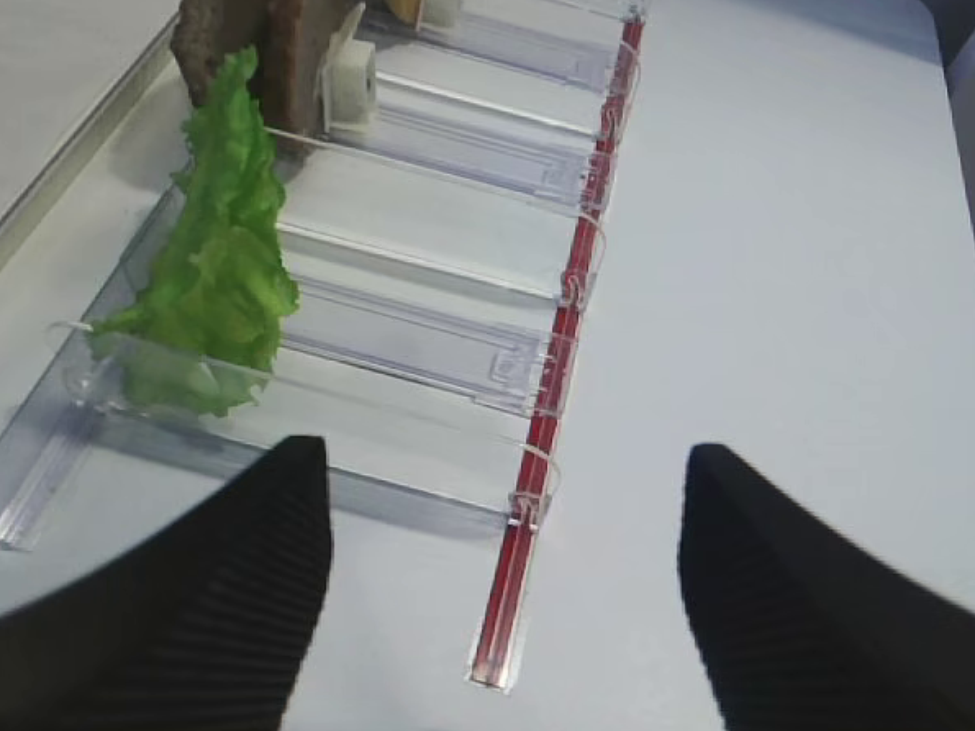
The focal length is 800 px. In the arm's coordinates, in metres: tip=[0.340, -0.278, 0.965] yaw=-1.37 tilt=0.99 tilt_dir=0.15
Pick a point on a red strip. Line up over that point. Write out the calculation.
Red strip: pixel (553, 389)
Where the gripper would land: (467, 693)
Gap right in the picture ≈ 0.032 m
Gap up in the picture ≈ 0.116 m
Picture right, in the arm's axes = (cos(yaw), sin(yaw)) = (cos(-1.37), sin(-1.37)) = (0.199, -0.980)
Picture up, in the arm's axes = (-sin(yaw), cos(yaw)) = (0.980, 0.199)
Move = gap right × picture right + gap up × picture up = 0.032 × (0.199, -0.980) + 0.116 × (0.980, 0.199) = (0.120, -0.008) m
Target = tip + move = (0.340, -0.278) + (0.120, -0.008) = (0.460, -0.286) m
Length of the move = √(0.120² + (-0.008)²) = 0.120 m
Lined up to begin with (within 0.02 m)? 0.120 ≥ 0.02, so no
